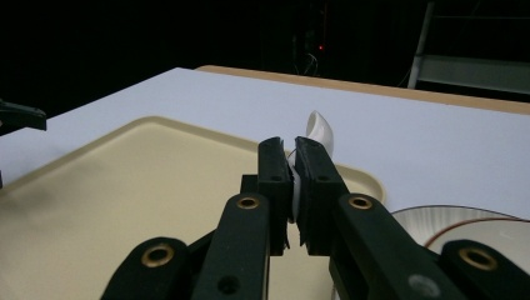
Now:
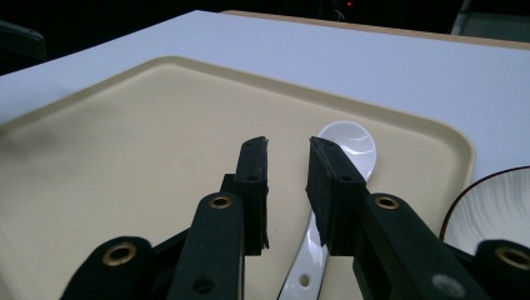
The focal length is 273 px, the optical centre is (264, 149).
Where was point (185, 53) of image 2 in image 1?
[165, 111]
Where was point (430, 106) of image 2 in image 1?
[361, 156]
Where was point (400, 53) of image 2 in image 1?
[344, 107]
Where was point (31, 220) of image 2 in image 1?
[32, 270]
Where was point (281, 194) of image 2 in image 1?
hidden
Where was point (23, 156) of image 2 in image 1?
[22, 214]
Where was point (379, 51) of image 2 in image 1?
[328, 107]
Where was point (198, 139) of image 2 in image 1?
[173, 192]
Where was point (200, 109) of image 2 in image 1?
[176, 164]
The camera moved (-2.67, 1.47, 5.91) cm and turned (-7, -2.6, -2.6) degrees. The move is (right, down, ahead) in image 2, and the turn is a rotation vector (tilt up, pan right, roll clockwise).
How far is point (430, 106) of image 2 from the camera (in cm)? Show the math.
In image 1: (361, 156)
Lens distortion: small
Corrected for the turn = (361, 156) rotated by (7, 2.6, 2.6) degrees = (376, 127)
Shift in x = 376 - 430 = -54 px
Pixels from centre = 376 - 264 = 112 px
Depth = (focal length * move right - pixels from centre * move ahead) / shift = (273 * (-2.67) - 112 * 5.91) / (-54) = (-728.91 - 661.92) / (-54) = -1390.83 / (-54) = 25.8 cm
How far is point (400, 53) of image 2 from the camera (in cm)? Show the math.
In image 1: (344, 107)
Lens distortion: small
Corrected for the turn = (344, 107) rotated by (7, 2.6, 2.6) degrees = (363, 75)
Shift in x = 363 - 400 = -37 px
Pixels from centre = 363 - 264 = 99 px
Depth = (focal length * move right - pixels from centre * move ahead) / shift = (273 * (-2.67) - 99 * 5.91) / (-37) = (-728.91 - 585.09) / (-37) = -1314 / (-37) = 35.5 cm
